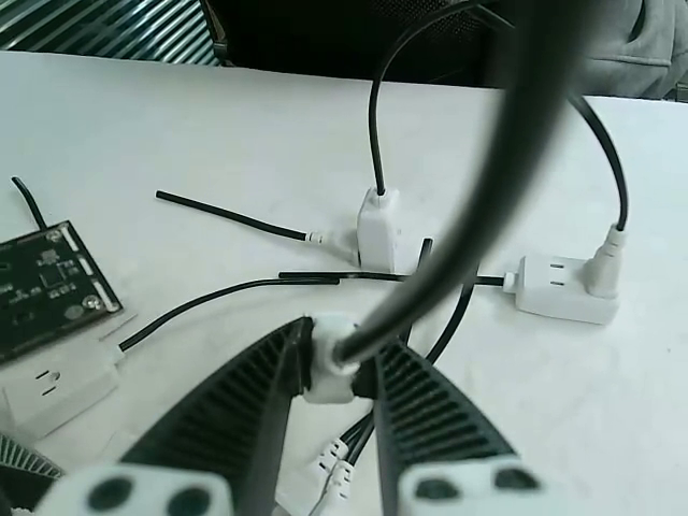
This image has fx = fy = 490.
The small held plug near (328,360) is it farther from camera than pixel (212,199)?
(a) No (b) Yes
(a) No

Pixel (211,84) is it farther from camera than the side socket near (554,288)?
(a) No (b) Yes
(b) Yes

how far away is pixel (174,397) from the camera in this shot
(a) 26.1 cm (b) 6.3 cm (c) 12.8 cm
(a) 26.1 cm

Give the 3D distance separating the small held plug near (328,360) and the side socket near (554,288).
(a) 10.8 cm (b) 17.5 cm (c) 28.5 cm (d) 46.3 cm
(b) 17.5 cm

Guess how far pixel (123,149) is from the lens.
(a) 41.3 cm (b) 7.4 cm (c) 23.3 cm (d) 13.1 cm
(a) 41.3 cm

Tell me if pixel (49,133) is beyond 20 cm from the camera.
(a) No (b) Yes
(b) Yes

